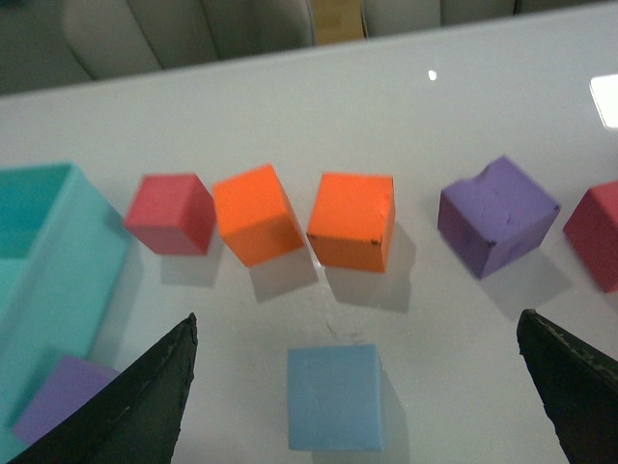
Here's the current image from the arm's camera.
### If a person has spotted the matte pale-blue foam cube seen at x=333, y=381, is looking leftward in the picture the right advice for finding the pink foam cube seen at x=170, y=217?
yes

### If the arms must not cross, with one working from the image's left and the other from its right, which object goes to the left arm, the pink foam cube seen at x=170, y=217 or the matte pale-blue foam cube seen at x=333, y=381?
the pink foam cube

### Which side of the photo, top or bottom, should a crop start from so that the matte pale-blue foam cube seen at x=333, y=381 disappears before the pink foam cube seen at x=170, y=217?
bottom

